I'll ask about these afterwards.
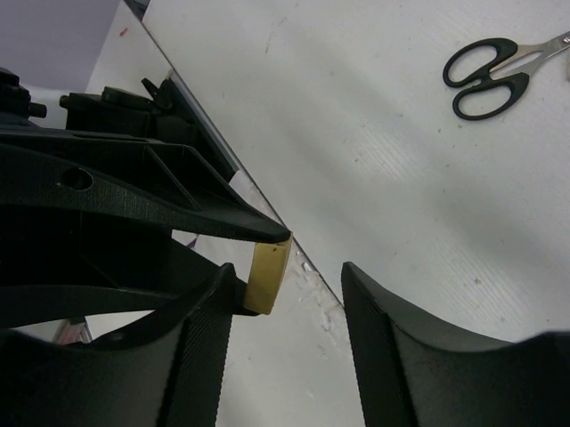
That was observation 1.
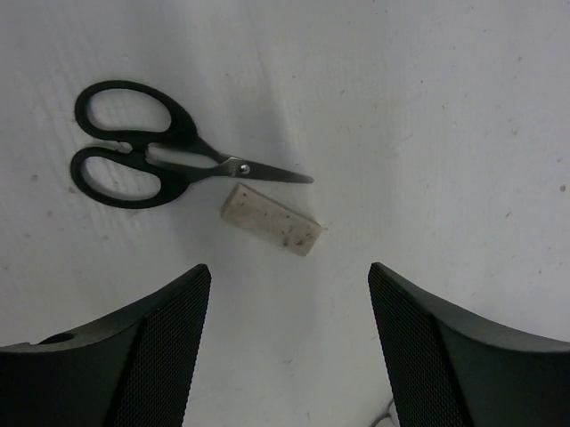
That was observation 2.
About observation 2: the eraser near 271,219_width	2.1 cm
